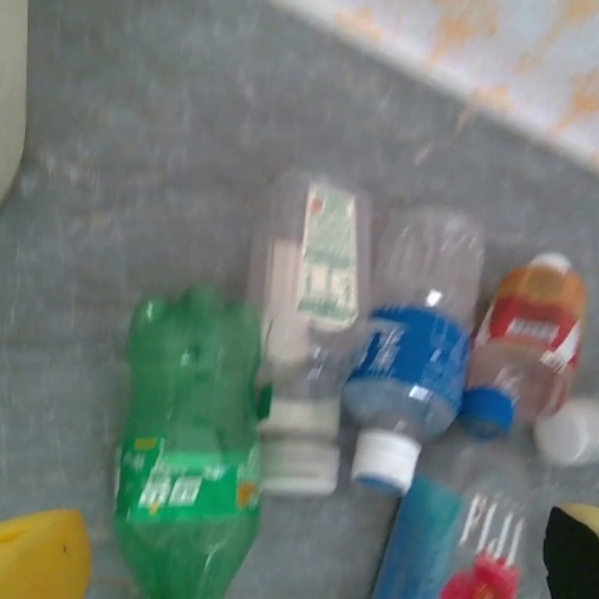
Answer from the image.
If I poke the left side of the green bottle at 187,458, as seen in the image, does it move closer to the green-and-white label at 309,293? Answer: yes
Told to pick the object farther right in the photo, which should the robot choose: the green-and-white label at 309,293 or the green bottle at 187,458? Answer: the green-and-white label
